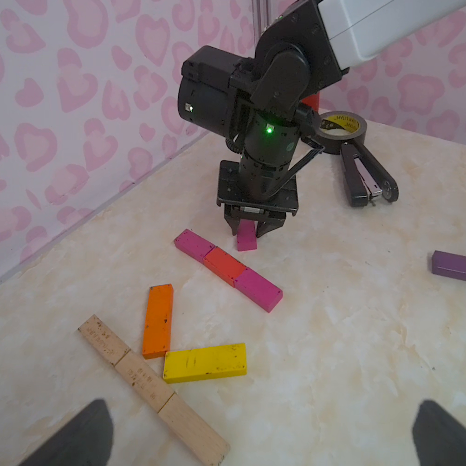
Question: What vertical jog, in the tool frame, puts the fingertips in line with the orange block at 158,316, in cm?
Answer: down 16.6

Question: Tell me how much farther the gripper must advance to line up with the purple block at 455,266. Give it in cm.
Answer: 27.6

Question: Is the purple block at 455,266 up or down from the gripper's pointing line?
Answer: down

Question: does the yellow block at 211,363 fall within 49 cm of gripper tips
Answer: Yes

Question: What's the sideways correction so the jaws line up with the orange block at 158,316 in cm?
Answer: left 12.8

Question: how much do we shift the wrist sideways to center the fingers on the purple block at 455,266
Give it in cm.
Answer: right 24.6

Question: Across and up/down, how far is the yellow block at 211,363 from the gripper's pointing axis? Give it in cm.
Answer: left 5.6; down 18.1

